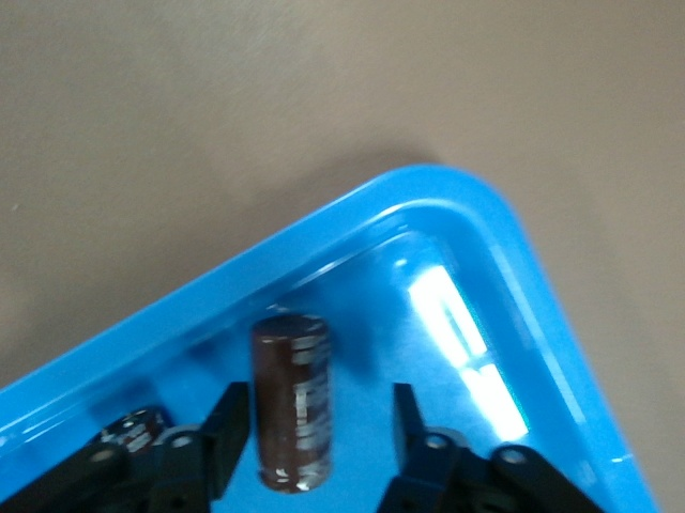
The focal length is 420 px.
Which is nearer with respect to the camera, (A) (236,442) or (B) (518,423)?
(A) (236,442)

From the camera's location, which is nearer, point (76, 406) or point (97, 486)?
point (97, 486)

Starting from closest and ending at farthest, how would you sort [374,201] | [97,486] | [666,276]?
[97,486] < [374,201] < [666,276]

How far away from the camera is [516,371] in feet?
0.564

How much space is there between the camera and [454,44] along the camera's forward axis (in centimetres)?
15.9

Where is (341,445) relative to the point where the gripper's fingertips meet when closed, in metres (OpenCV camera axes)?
(0.009, 0.017, 0.014)

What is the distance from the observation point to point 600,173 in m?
0.170

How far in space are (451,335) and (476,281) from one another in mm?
27

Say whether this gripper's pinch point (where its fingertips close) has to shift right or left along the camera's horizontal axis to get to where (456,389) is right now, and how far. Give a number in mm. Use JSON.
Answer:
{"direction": "right", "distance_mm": 58}

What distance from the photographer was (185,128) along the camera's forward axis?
0.525ft

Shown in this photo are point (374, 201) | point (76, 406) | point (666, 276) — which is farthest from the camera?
point (666, 276)

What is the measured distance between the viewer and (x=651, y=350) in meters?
0.182

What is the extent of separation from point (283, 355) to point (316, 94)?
0.099m

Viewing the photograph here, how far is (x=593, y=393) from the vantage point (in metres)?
0.150

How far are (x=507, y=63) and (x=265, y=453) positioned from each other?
173 millimetres

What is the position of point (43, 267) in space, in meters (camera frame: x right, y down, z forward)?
(-0.122, 0.003, 0.166)

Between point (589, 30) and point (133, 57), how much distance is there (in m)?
0.176

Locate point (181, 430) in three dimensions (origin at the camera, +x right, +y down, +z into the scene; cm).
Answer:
(-4.9, 5.0, 12.3)

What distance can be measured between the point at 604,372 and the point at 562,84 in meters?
0.125

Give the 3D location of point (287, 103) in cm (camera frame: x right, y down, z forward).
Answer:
(-2.3, -6.1, 16.0)

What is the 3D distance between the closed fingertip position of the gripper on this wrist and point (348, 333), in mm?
35

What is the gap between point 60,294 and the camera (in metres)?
0.167

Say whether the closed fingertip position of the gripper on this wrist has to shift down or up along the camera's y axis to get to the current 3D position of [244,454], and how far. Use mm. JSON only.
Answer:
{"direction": "down", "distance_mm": 20}

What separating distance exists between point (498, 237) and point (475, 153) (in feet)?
0.144

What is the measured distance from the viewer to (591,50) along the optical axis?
0.531ft

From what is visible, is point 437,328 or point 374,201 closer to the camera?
point 374,201

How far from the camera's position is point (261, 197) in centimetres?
16.5
